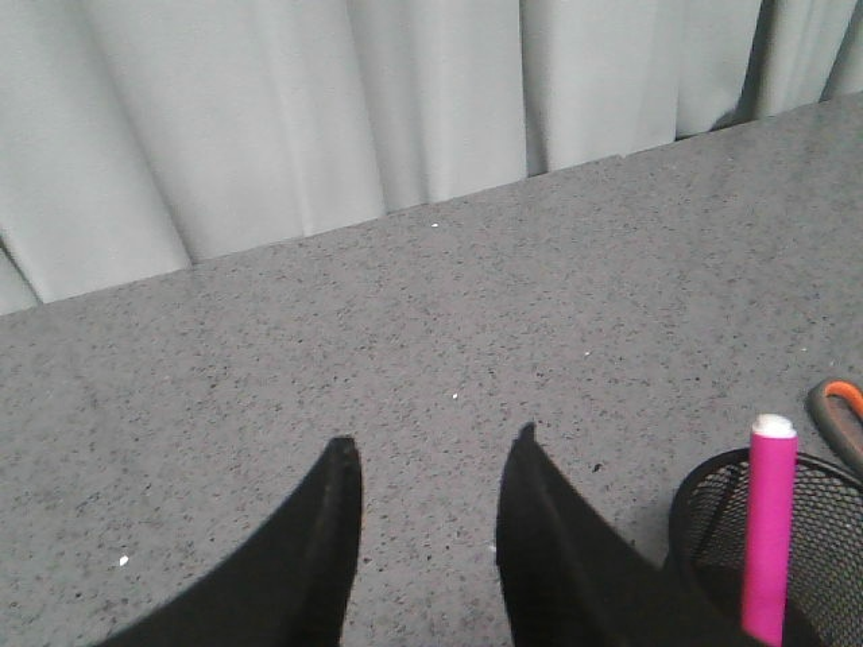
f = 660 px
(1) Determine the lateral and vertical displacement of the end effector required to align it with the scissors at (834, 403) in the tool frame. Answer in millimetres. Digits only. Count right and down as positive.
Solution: 239, 124
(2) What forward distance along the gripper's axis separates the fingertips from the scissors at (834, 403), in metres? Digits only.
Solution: 0.245
